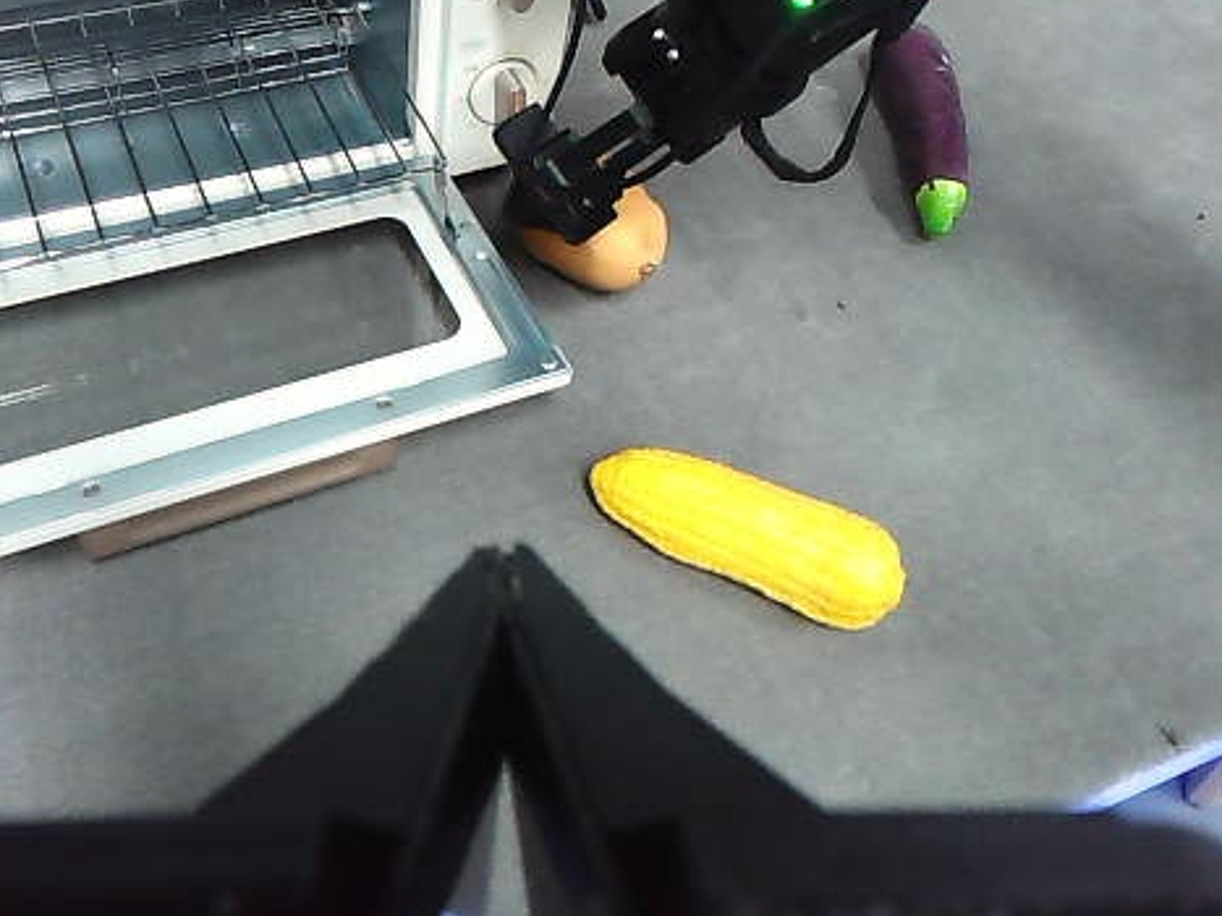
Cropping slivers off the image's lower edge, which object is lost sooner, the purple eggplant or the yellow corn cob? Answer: the yellow corn cob
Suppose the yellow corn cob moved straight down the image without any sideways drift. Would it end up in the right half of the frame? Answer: yes
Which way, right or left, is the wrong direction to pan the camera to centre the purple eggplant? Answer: left
